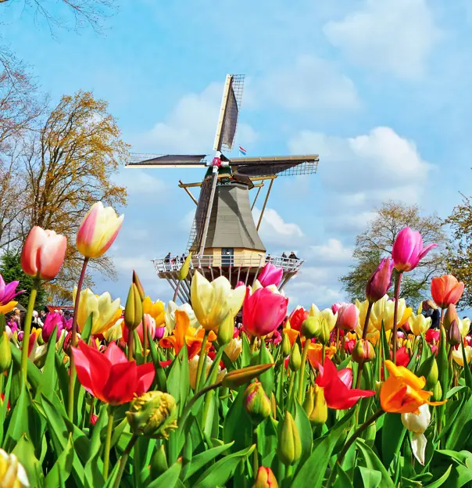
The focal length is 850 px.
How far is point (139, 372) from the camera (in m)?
1.04
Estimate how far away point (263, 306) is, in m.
1.08
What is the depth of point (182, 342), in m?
1.10
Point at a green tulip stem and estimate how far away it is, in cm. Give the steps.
Location: (75, 339)
Edges: (69, 418), (84, 257)
Size in the image = sqrt((84 - 69)^2 + (418 - 257)^2) = 162 px
True size ≈ 20.4 cm
Depth = focal length * true size / size in the image = 850 * 20.4 / 162 = 107.0 cm
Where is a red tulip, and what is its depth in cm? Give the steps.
Location: (111, 374)
Edges: (73, 358), (148, 388)
Size in the image = sqrt((148 - 73)^2 + (388 - 358)^2) = 81 px
True size ≈ 9.9 cm
Depth = focal length * true size / size in the image = 850 * 9.9 / 81 = 103.9 cm
